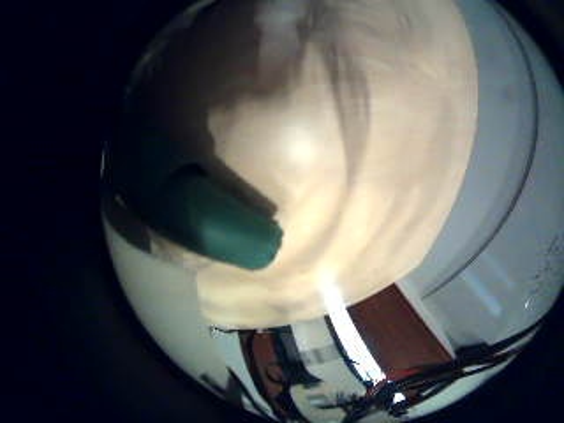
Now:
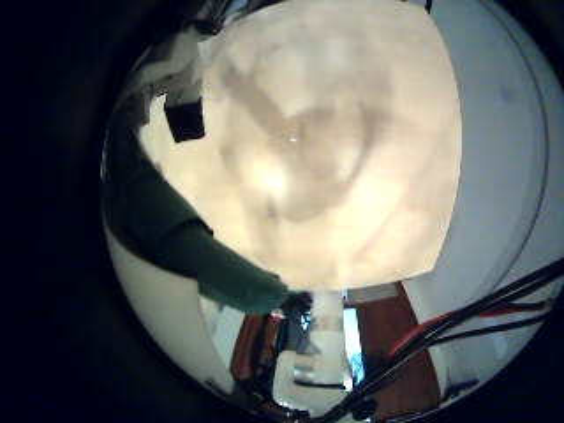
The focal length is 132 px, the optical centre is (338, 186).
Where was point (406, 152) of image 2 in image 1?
[427, 97]
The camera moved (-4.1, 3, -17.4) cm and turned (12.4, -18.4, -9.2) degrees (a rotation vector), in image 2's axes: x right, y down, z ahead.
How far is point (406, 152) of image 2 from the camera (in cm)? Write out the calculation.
Same point in image 1: (427, 97)
Lens distortion: too large to triangulate
Estimated depth ~ 22.5 cm
